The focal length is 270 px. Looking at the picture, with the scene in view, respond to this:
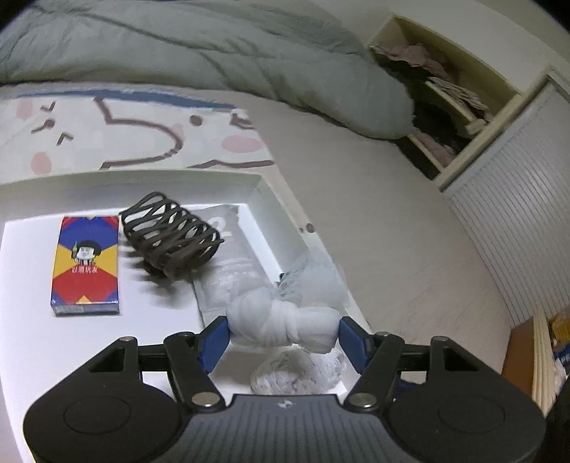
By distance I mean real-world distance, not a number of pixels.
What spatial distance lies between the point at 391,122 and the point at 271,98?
529mm

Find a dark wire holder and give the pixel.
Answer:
(171, 235)

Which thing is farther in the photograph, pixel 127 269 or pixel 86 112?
pixel 86 112

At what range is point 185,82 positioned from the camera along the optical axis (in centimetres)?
47.6

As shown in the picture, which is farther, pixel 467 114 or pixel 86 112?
pixel 467 114

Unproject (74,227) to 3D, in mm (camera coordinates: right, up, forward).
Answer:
(-187, 29, 182)

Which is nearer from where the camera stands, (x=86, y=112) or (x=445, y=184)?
(x=86, y=112)

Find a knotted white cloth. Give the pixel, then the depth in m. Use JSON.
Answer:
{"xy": [285, 328], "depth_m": 0.137}

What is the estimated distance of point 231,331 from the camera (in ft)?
0.458

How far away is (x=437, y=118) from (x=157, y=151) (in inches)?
52.12

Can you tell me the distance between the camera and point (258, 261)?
0.869 feet

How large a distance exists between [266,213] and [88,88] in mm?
399

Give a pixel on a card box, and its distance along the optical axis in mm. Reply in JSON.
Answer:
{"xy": [86, 265], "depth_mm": 171}

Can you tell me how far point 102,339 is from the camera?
0.166m

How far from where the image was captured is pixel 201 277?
0.231 metres

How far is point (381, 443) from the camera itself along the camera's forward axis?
4.4 centimetres

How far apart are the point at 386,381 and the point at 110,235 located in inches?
9.11

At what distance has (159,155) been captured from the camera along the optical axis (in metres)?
0.319

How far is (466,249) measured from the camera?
79.1 centimetres

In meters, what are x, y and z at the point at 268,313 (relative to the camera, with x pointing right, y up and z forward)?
(-0.009, -0.028, 0.139)
